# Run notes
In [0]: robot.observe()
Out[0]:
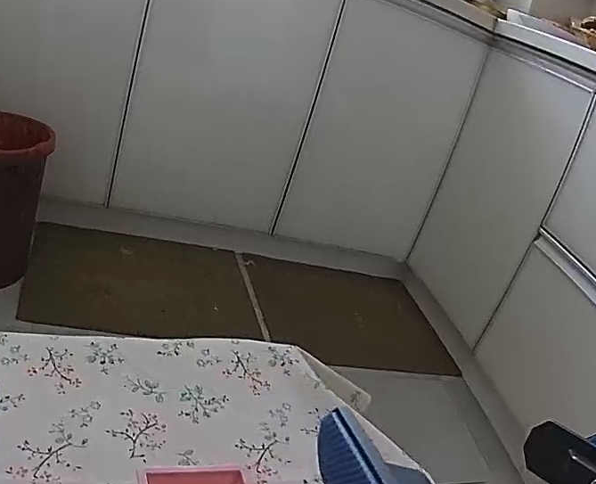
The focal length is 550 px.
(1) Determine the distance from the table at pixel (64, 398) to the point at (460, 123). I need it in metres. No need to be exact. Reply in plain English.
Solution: 1.2 metres
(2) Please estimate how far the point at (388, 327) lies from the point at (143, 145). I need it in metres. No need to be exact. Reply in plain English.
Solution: roughly 0.7 metres
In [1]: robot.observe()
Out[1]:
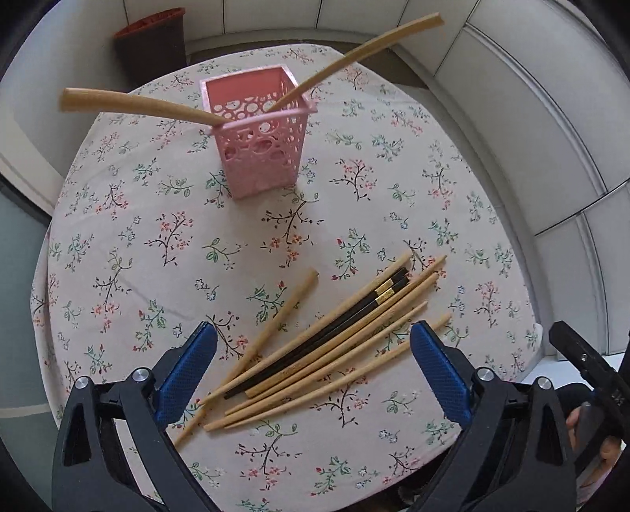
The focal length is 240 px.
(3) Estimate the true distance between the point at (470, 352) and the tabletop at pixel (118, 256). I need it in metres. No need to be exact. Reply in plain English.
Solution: Roughly 0.4 metres in a straight line.
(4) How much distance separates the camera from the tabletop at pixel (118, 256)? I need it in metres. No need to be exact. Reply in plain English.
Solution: It's about 0.2 metres away.
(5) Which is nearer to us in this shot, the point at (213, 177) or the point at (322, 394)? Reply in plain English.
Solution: The point at (322, 394) is closer.
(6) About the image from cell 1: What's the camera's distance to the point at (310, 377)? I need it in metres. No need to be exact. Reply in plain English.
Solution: The depth is 0.2 metres.
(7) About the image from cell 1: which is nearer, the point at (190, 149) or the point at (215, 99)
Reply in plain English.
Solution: The point at (215, 99) is closer to the camera.
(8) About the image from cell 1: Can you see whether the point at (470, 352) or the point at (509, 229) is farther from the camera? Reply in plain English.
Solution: Probably the point at (509, 229).
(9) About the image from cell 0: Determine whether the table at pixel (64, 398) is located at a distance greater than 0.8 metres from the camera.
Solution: No.
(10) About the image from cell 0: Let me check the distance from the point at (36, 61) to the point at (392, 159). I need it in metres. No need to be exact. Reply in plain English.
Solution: Looks like 0.9 metres.
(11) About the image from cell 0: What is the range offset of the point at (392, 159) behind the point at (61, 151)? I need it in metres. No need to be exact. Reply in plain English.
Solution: It's 0.2 metres deeper.
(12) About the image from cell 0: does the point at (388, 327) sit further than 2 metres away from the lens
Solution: No.
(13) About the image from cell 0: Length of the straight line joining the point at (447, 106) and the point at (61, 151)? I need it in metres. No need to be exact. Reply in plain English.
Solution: They're about 0.9 metres apart.
